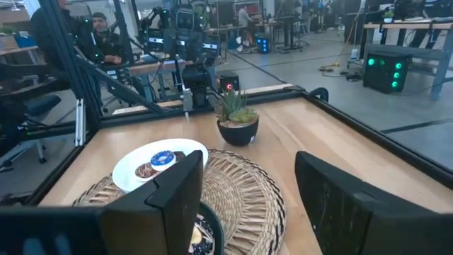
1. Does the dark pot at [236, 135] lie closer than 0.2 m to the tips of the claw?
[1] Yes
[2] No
[2] No
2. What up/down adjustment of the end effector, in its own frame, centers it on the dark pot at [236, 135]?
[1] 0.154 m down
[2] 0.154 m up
[1] 0.154 m down
